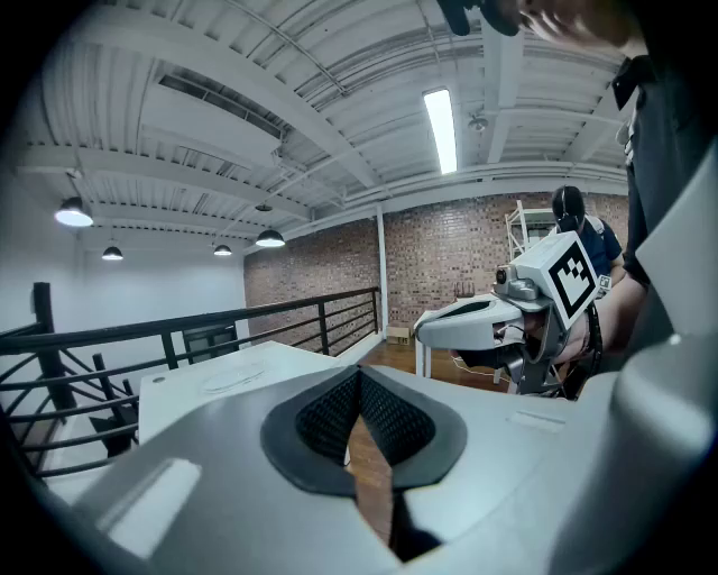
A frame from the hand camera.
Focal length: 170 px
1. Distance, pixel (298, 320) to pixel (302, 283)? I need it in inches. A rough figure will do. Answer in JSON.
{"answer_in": 41}
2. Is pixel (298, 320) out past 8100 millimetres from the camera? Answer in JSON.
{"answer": false}
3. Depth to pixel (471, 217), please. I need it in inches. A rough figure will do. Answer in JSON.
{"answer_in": 97}
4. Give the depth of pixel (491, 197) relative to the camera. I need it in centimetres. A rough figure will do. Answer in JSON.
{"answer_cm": 226}
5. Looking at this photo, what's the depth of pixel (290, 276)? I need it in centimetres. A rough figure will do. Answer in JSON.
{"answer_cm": 465}
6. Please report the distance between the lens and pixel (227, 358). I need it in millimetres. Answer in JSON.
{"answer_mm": 754}
